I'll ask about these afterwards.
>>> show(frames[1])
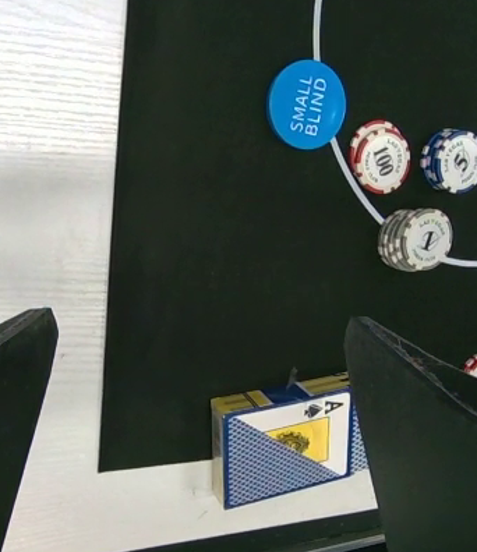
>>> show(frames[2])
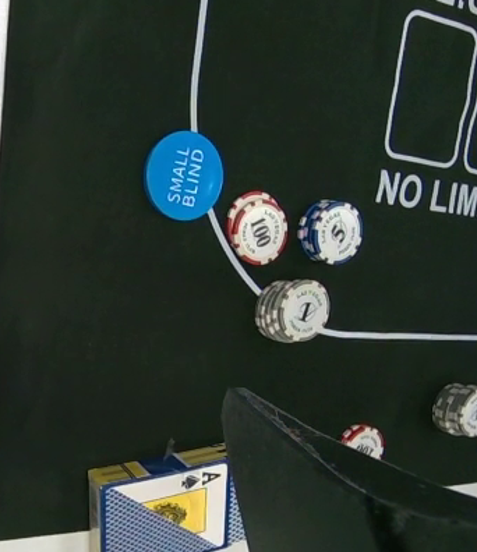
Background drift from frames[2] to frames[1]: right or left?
right
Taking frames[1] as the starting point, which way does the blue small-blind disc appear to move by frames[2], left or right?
left
